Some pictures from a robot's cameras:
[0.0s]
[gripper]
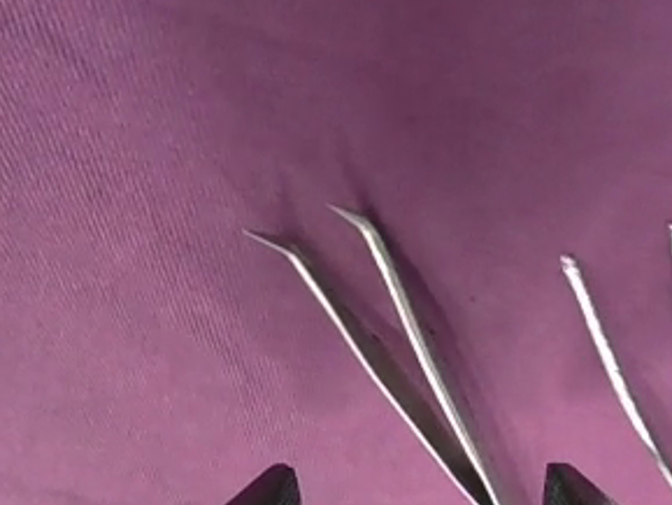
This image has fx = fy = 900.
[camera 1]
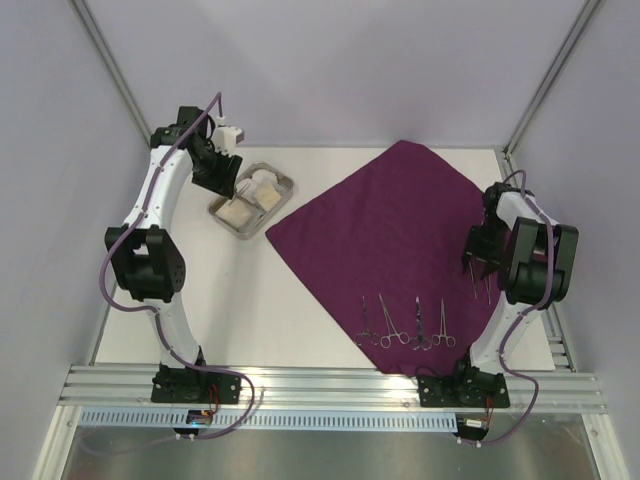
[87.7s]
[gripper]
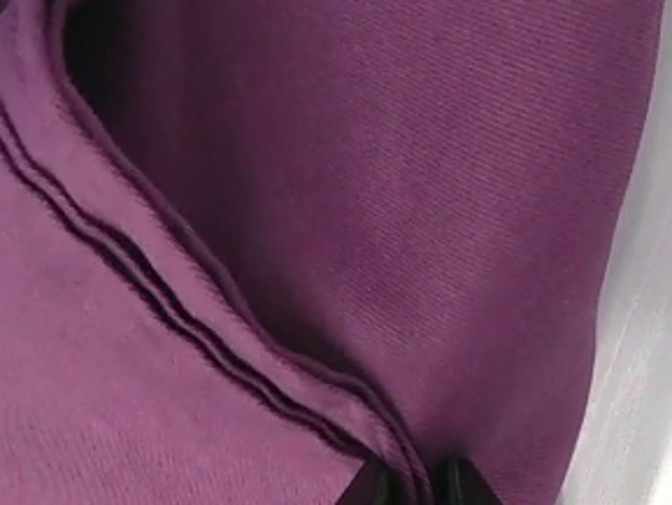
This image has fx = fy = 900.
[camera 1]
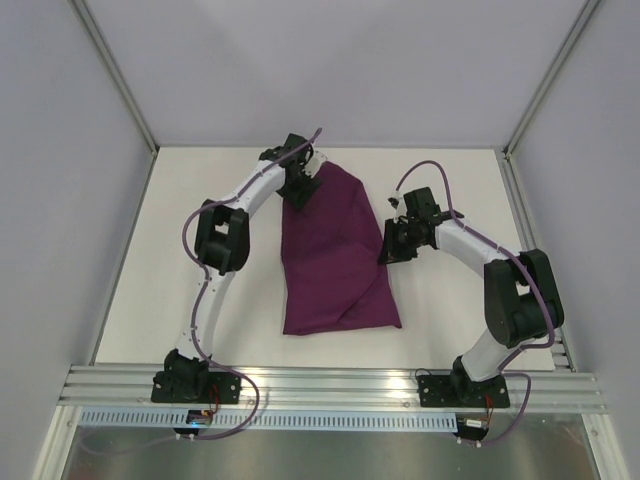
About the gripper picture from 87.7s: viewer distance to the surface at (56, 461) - 7.3 inches
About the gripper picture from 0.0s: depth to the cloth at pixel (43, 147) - 4.5 inches
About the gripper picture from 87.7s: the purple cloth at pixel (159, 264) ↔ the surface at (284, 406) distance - 1.2 inches
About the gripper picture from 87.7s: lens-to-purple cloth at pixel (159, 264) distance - 5.8 inches
